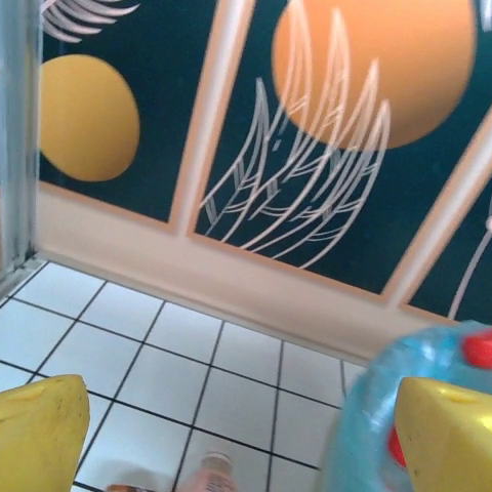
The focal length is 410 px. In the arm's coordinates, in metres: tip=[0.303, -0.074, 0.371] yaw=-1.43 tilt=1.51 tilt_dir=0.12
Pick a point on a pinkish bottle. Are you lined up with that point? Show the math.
Pinkish bottle: pixel (214, 475)
Where the gripper would land if lowered vertically: below the image
Offset right in the image: about 0.067 m
Offset up in the image: about 0.156 m
Image right, in the arm's axes = (cos(yaw), sin(yaw)) = (cos(-1.43), sin(-1.43)) = (0.140, -0.990)
Image up, in the arm's axes = (-sin(yaw), cos(yaw)) = (0.990, 0.140)
Move = offset right * image right + offset up * image up = 0.067 * (0.140, -0.990) + 0.156 * (0.990, 0.140) = (0.164, -0.044) m
Goal = tip + move = (0.303, -0.074) + (0.164, -0.044) = (0.467, -0.118) m
Length of the move = sqrt(0.164^2 + (-0.044)^2) = 0.170 m
Lined up (within 0.02 m)? 0.170 >= 0.02, so no
